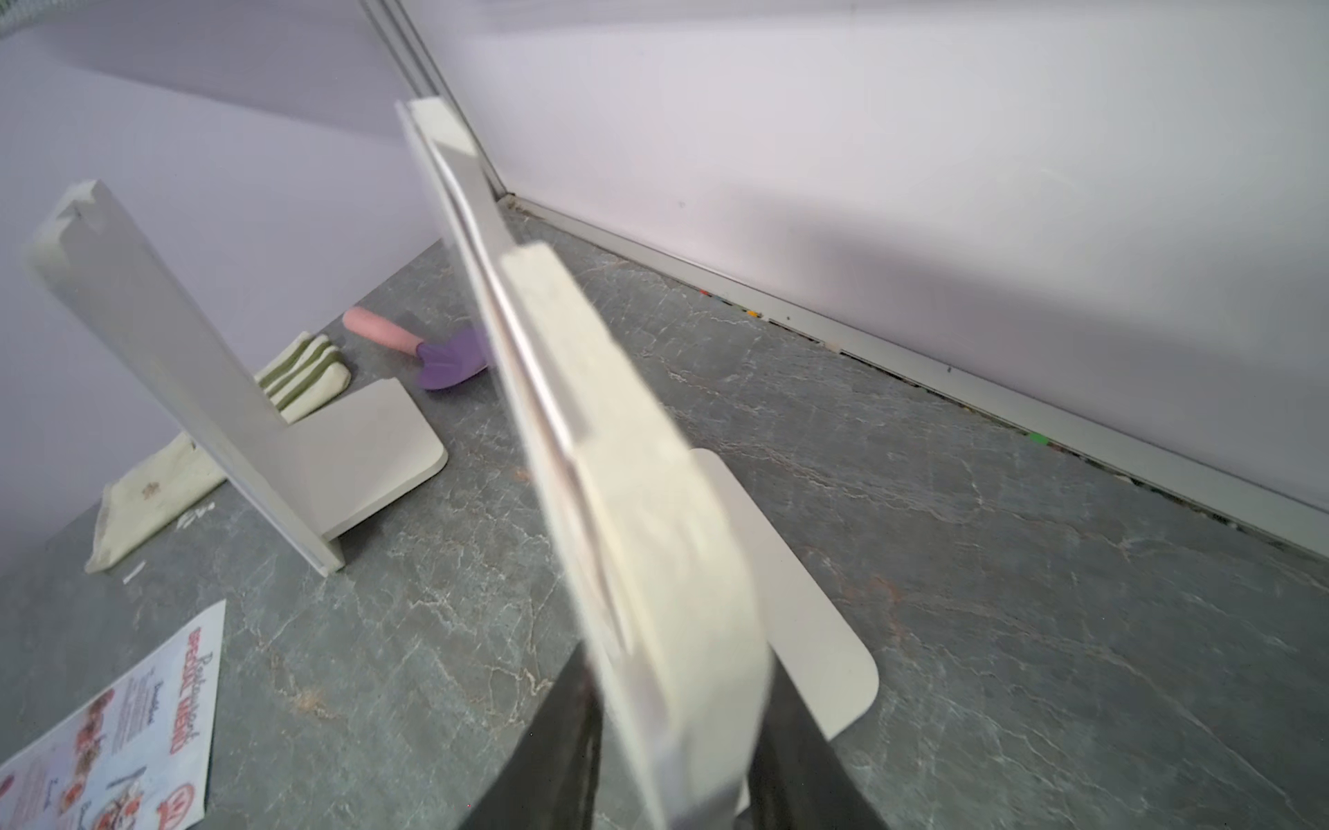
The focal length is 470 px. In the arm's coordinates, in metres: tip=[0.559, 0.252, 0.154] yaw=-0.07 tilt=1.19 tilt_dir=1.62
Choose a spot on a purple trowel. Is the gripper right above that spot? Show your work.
Purple trowel: pixel (446, 352)
Going straight down, the gripper lands at: (766, 755)
Error right in the picture ≈ -0.260 m
Error up in the picture ≈ 0.296 m
Picture right, in the arm's axes = (cos(yaw), sin(yaw)) = (cos(-0.07), sin(-0.07)) = (0.998, -0.070)
Picture up, in the arm's axes = (-sin(yaw), cos(yaw)) = (0.070, 0.998)
Move = error right × picture right + error up × picture up = -0.260 × (0.998, -0.070) + 0.296 × (0.070, 0.998) = (-0.239, 0.314) m
Target = tip + move = (0.559, 0.252) + (-0.239, 0.314) = (0.320, 0.566) m
Length of the move = √((-0.239)² + 0.314²) = 0.395 m
Lined up (within 0.02 m)? 0.395 ≥ 0.02, so no
